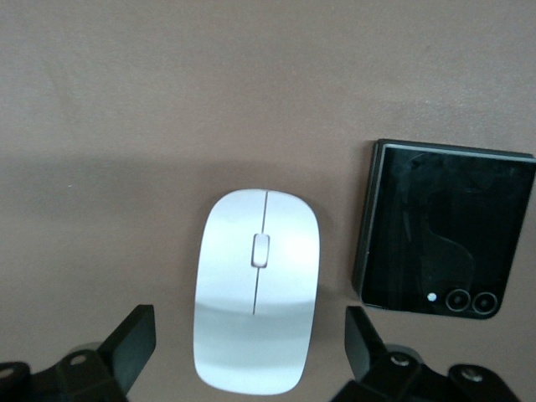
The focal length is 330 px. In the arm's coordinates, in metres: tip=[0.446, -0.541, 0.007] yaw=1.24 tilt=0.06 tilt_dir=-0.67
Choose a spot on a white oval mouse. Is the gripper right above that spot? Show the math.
White oval mouse: at (256, 301)
Spot straight below the gripper: (250, 327)
Offset right in the image ≈ 0.005 m
Offset up in the image ≈ 0.020 m
Image right, in the arm's axes = (cos(yaw), sin(yaw)) = (cos(1.24), sin(1.24)) = (0.325, 0.946)
Image up, in the arm's axes = (-sin(yaw), cos(yaw)) = (-0.946, 0.325)
Move = offset right × image right + offset up × image up = 0.005 × (0.325, 0.946) + 0.020 × (-0.946, 0.325) = (-0.017, 0.011) m
Target = tip + move = (0.446, -0.541) + (-0.017, 0.011) = (0.429, -0.530) m
Distance to move = √((-0.017)² + 0.011²) = 0.02025 m
Lined up (within 0.02 m)? 0.02025 ≥ 0.02, so no
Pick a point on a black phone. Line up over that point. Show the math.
Black phone: at (444, 229)
Spot straight below the gripper: (250, 327)
Offset right in the image ≈ 0.091 m
Offset up in the image ≈ 0.051 m
Image right, in the arm's axes = (cos(yaw), sin(yaw)) = (cos(1.24), sin(1.24)) = (0.325, 0.946)
Image up, in the arm's axes = (-sin(yaw), cos(yaw)) = (-0.946, 0.325)
Move = offset right × image right + offset up × image up = 0.091 × (0.325, 0.946) + 0.051 × (-0.946, 0.325) = (-0.019, 0.103) m
Target = tip + move = (0.446, -0.541) + (-0.019, 0.103) = (0.427, -0.438) m
Distance to move = √((-0.019)² + 0.103²) = 0.105 m
Lined up to begin with (within 0.02 m)? 0.105 ≥ 0.02, so no
